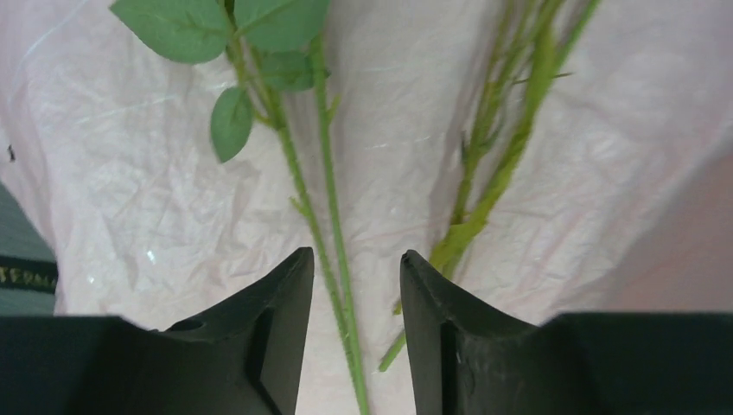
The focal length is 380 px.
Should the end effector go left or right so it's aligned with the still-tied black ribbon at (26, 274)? Left.
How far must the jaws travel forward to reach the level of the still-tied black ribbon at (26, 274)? 41 mm.
